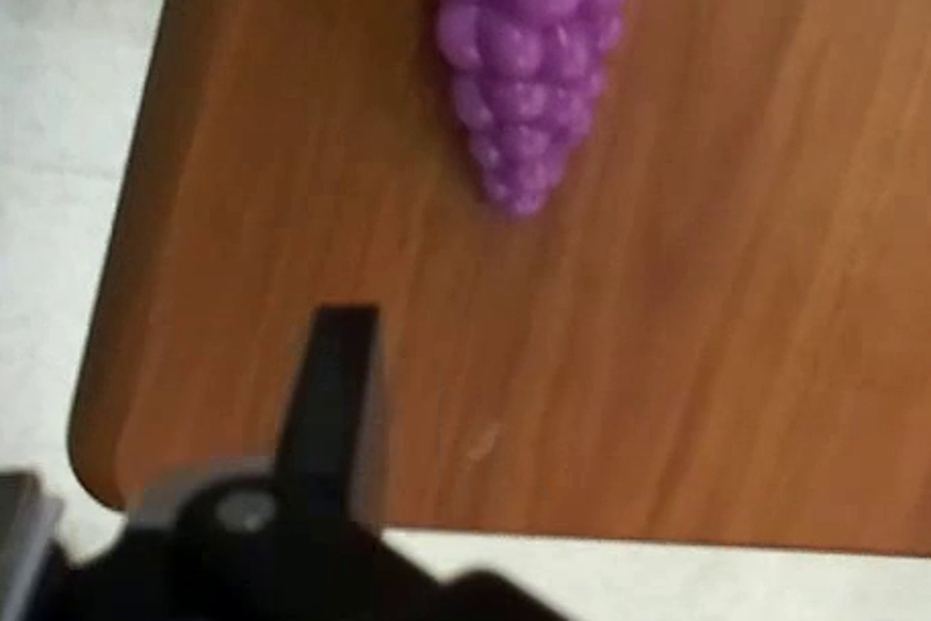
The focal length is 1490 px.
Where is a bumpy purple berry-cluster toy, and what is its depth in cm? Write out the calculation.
Position in the image: (534, 27)
Edges: (432, 37), (620, 37)
Span in pixels = 620 − 432 = 188 px
True span ≈ 4.0 cm
Distance = focal length × true span ÷ span in pixels = 1490 × 4.0 ÷ 188 = 31.7 cm
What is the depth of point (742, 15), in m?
0.373
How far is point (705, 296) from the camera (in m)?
0.393
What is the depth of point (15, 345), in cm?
108.3
